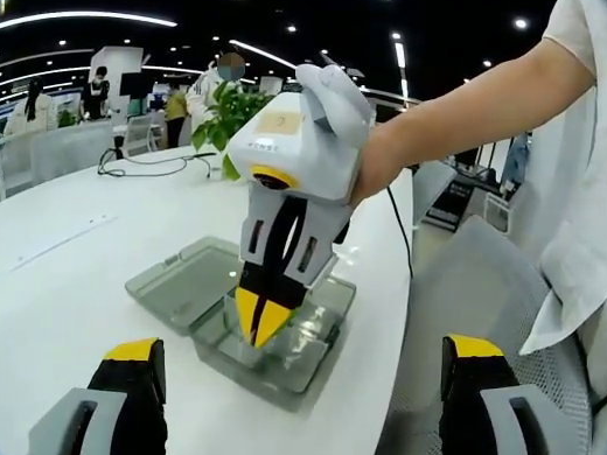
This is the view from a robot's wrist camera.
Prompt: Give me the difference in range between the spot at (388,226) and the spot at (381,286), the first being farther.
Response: 225 mm

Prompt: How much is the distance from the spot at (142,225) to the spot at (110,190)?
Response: 288 mm

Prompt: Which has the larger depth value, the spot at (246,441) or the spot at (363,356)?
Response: The spot at (363,356)

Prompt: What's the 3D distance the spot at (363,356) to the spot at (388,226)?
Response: 405 mm

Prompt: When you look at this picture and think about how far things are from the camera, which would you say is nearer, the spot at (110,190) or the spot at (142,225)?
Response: The spot at (142,225)

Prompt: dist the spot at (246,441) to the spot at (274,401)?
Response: 48 mm

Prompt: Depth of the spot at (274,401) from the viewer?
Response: 179 mm

